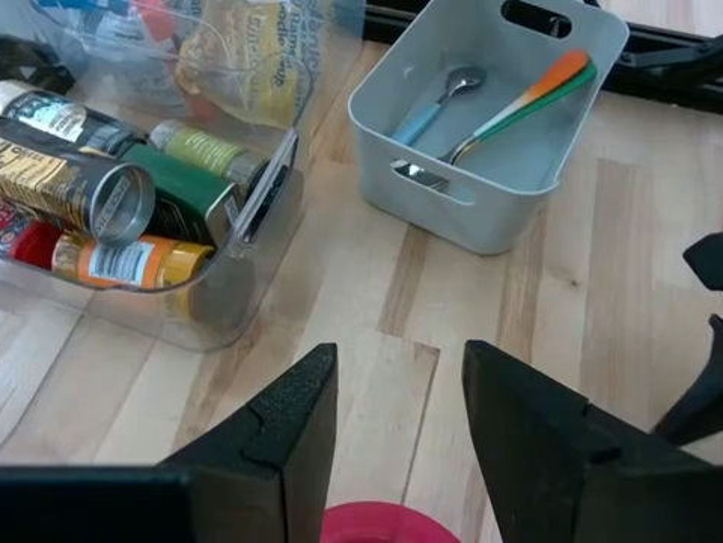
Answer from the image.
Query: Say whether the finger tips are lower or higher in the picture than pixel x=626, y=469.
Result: Higher.
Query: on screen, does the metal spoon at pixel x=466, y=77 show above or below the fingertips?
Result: Above.
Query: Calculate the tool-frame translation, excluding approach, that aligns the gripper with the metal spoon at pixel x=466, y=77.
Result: 3.2 in to the right and 2.9 in up.
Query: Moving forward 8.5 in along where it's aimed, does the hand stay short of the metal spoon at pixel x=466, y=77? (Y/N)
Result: Y.
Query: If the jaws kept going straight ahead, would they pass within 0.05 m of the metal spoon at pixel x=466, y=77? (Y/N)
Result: N.
